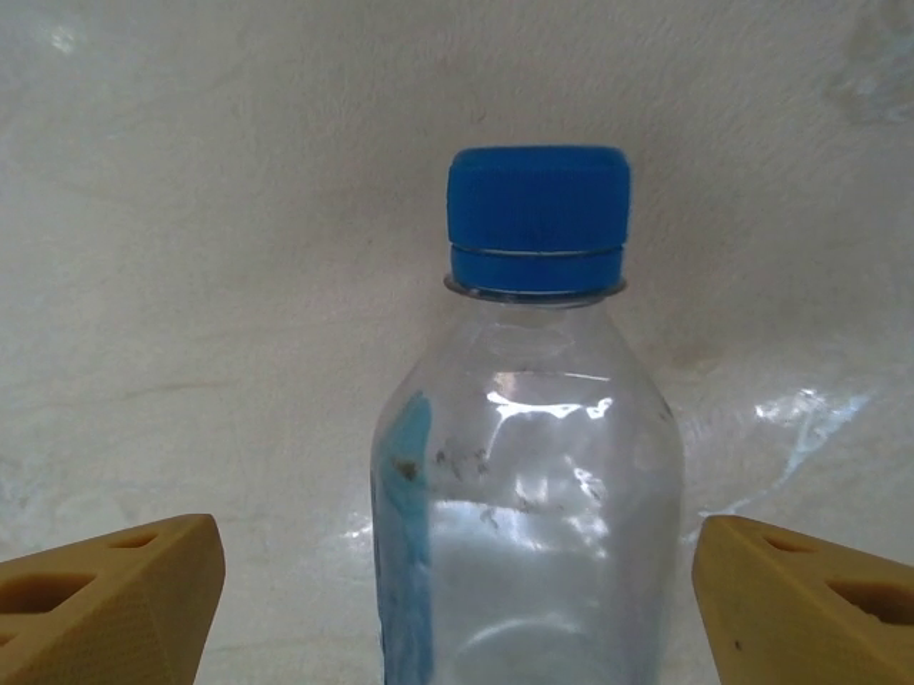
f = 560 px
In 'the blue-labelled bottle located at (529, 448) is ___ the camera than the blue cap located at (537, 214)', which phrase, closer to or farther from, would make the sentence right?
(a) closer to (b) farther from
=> b
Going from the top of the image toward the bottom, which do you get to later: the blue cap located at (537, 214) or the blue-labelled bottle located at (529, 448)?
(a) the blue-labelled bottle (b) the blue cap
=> a
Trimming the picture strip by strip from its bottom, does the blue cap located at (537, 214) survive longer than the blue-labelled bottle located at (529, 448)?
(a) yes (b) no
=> a
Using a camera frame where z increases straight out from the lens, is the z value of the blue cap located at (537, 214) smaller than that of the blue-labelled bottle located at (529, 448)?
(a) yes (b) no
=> a
